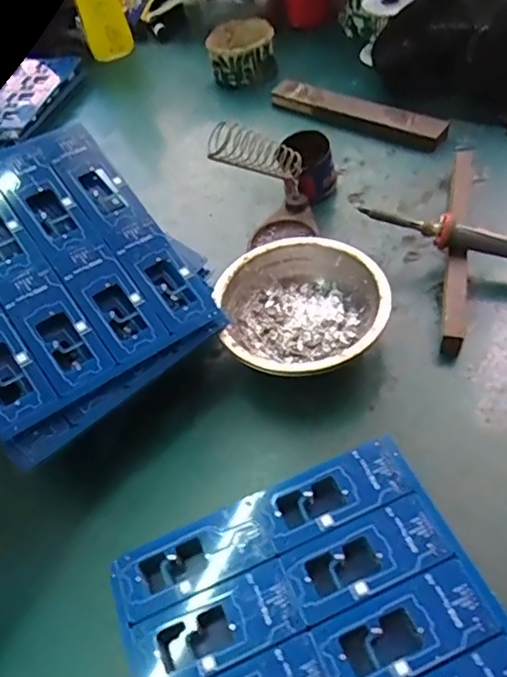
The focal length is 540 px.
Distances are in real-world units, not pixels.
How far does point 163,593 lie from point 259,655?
6.4 cm

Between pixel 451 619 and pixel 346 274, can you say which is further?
pixel 346 274

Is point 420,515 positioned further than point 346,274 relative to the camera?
No

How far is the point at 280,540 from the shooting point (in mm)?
320

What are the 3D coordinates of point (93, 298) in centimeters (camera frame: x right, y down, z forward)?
(-10.8, -2.7, 36.4)

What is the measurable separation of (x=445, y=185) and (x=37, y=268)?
369 millimetres

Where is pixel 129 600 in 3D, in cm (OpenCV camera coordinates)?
(-7.1, 15.0, 30.9)

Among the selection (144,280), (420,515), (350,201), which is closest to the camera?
(420,515)

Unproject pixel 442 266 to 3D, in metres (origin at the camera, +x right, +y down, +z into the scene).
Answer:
(0.158, -0.060, 0.451)

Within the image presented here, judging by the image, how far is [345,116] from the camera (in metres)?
0.58

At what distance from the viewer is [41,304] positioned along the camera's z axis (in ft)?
1.16

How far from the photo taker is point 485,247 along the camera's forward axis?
1.392ft

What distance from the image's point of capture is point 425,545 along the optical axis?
30.6 centimetres

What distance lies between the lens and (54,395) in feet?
1.10

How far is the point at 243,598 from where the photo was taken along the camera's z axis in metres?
0.30

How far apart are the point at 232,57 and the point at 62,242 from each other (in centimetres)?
38.6

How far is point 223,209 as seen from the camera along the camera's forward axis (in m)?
0.57

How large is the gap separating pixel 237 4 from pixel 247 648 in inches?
28.69

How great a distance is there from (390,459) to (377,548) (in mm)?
56

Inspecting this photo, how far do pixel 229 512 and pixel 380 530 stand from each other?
0.09m

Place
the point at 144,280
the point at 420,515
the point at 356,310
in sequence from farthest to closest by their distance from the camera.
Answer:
the point at 356,310, the point at 144,280, the point at 420,515

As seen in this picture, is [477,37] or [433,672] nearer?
[433,672]

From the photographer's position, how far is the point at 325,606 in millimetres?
295
